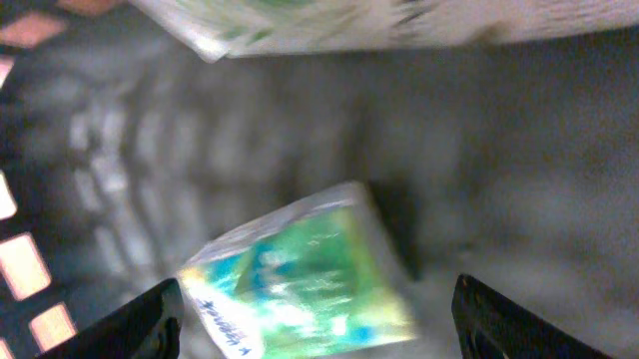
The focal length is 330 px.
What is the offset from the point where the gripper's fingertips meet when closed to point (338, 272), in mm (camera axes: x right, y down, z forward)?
(6, -6, 3)

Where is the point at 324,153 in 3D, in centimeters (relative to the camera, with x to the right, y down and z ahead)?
(0.1, -1.0, 12.0)

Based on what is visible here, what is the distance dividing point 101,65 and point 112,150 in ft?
0.115

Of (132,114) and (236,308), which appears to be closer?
(236,308)

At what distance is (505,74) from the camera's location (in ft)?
0.328

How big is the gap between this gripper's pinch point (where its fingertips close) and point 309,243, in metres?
0.015

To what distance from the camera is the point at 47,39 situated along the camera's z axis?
0.118 metres

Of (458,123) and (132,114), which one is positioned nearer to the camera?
(458,123)

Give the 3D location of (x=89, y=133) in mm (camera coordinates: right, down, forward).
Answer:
(-102, -21, 141)

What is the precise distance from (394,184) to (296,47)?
58 mm

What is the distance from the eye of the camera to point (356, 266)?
0.319ft

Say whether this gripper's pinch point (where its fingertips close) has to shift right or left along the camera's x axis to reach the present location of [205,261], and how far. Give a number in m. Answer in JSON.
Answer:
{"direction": "left", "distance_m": 0.038}

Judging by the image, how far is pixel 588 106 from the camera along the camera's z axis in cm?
9.7

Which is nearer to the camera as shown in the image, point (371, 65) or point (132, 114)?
point (371, 65)

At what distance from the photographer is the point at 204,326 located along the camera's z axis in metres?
0.153

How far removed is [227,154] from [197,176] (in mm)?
17

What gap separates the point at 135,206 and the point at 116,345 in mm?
90

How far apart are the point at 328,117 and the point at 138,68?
0.261 ft

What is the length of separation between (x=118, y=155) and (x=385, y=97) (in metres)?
0.116

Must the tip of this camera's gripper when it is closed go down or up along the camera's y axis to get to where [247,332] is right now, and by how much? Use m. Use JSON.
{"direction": "down", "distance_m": 0.018}

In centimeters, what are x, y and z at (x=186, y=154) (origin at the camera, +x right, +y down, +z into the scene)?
(-5.6, -1.1, 13.3)

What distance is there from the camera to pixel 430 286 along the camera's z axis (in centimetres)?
12.4

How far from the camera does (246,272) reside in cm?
10.4

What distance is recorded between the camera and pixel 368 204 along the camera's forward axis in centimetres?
12.1

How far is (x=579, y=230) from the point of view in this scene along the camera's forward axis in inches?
4.22
